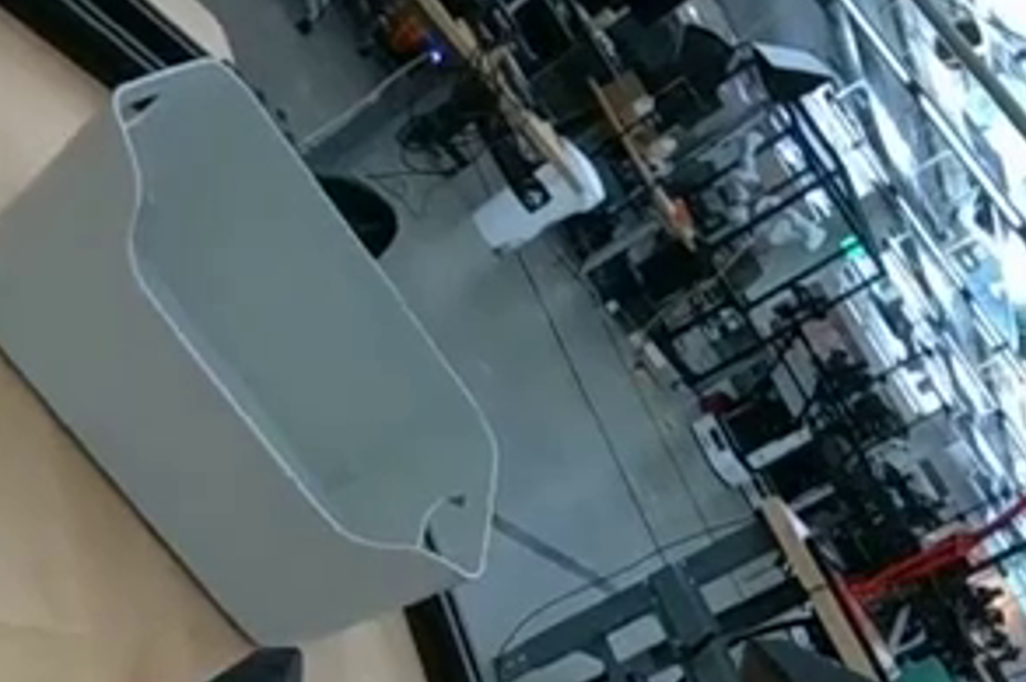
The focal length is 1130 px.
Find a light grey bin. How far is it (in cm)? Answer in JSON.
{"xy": [267, 368], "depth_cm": 48.9}
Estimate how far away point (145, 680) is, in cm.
34.4
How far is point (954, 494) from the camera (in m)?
4.234
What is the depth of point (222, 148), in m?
0.444
